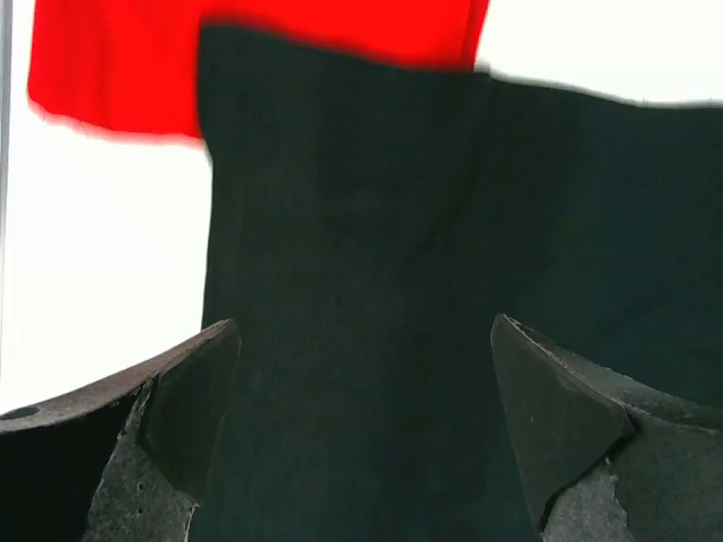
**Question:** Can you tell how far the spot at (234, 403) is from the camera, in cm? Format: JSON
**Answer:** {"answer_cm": 32.8}

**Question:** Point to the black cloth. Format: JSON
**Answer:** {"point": [373, 226]}

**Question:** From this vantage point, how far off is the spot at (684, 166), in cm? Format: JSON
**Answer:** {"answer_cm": 29.9}

